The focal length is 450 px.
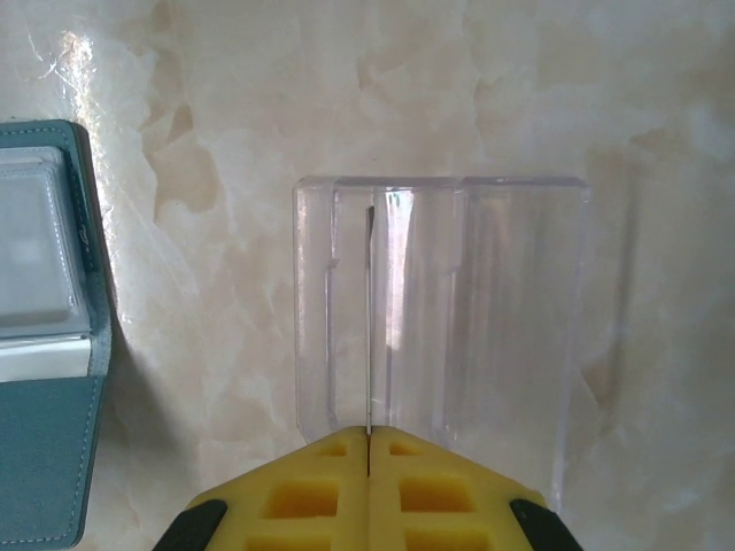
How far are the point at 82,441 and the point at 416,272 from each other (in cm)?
13.8

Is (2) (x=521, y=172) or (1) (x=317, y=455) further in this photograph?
(2) (x=521, y=172)

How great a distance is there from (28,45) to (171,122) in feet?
0.187

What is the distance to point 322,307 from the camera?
0.597ft

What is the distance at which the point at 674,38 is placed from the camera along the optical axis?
16.7 cm

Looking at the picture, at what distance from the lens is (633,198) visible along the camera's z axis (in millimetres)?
177

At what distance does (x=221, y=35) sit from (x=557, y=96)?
0.128m

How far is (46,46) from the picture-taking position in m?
0.164

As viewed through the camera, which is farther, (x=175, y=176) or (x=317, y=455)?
(x=175, y=176)

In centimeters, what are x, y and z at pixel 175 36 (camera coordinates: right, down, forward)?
(-7.1, -9.0, 16.4)

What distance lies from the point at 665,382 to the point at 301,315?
0.515 feet

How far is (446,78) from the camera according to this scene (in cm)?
16.8

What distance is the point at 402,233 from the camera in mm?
176

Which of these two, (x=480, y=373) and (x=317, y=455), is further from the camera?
(x=480, y=373)

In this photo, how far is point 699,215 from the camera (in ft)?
0.587

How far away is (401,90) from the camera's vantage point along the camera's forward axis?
0.169 m

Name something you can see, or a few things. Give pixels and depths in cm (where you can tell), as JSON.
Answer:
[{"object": "clear plastic box", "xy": [505, 300]}, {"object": "single credit card", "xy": [369, 300], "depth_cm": 18.0}]

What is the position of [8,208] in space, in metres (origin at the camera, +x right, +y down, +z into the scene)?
(-0.130, -0.026, 0.162)
